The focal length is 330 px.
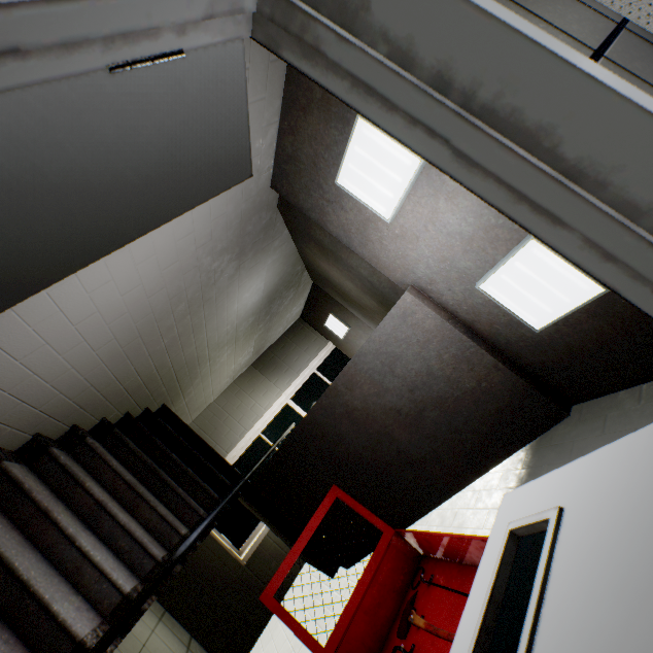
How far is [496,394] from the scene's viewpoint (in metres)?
2.59

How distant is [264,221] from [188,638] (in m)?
5.52

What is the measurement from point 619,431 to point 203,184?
8.37 feet

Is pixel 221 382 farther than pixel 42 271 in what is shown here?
Yes

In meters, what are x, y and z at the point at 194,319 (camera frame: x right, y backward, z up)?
(-1.37, -3.40, 0.07)

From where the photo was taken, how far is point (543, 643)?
75cm

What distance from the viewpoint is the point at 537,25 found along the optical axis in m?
0.82

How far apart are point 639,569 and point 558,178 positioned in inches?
29.9

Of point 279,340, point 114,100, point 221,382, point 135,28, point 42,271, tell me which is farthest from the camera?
point 279,340

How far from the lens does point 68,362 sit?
2288mm

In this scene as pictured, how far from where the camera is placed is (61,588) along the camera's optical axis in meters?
1.86

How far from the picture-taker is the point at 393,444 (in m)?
3.08

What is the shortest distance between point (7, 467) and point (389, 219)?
3.03 meters

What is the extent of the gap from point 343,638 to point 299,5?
3361 mm

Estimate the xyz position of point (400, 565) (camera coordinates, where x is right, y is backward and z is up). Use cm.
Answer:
(60, -267, -195)

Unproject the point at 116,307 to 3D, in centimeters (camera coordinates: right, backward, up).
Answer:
(-148, -232, 13)

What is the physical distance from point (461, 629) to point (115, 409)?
11.1 ft

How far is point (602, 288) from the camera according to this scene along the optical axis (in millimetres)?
1815

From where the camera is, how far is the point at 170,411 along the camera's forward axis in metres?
4.21

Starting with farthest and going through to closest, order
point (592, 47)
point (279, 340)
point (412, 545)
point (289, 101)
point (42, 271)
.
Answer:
point (279, 340), point (412, 545), point (289, 101), point (592, 47), point (42, 271)

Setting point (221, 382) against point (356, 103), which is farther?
point (221, 382)

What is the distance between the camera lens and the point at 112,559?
2.19m

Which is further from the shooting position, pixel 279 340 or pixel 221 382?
pixel 279 340
